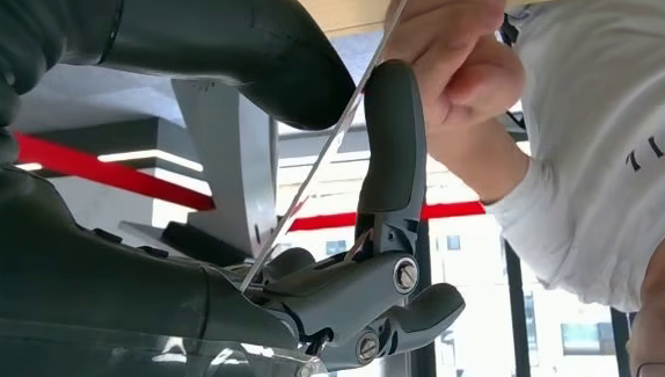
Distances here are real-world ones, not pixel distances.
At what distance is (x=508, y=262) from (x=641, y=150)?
120.11 inches

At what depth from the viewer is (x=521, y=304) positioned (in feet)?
11.035

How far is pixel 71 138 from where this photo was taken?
3681 millimetres

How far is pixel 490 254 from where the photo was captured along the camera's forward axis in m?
3.485

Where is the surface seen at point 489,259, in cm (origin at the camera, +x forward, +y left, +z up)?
(348.2, -111.2, -49.8)

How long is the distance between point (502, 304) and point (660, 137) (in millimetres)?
3076

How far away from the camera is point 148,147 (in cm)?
346.2

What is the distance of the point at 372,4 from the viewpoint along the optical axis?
0.545 meters

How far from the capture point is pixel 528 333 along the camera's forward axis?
3342 mm

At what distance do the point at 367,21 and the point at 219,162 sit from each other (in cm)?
80.4

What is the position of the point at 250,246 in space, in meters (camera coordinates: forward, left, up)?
(1.230, 0.195, -0.139)

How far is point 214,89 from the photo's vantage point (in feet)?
4.428

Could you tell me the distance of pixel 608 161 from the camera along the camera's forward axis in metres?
0.582

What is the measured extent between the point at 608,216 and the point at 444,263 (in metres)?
3.081
